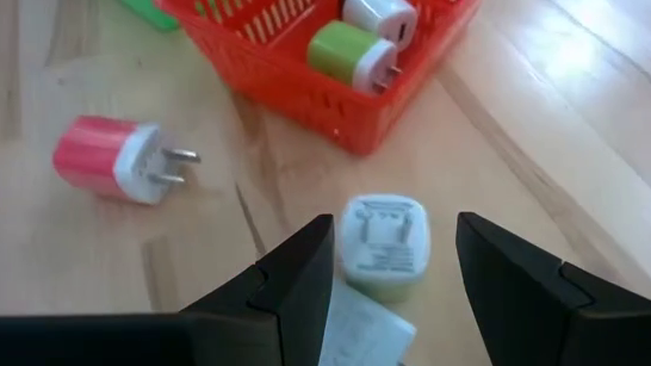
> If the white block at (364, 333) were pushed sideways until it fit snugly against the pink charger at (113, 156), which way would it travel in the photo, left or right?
Left.
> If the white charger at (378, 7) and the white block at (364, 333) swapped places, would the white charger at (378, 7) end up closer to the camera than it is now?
Yes.
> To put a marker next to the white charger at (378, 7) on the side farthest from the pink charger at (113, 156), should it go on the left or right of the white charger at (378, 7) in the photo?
Right.
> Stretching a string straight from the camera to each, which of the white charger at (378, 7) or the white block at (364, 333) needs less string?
The white block.
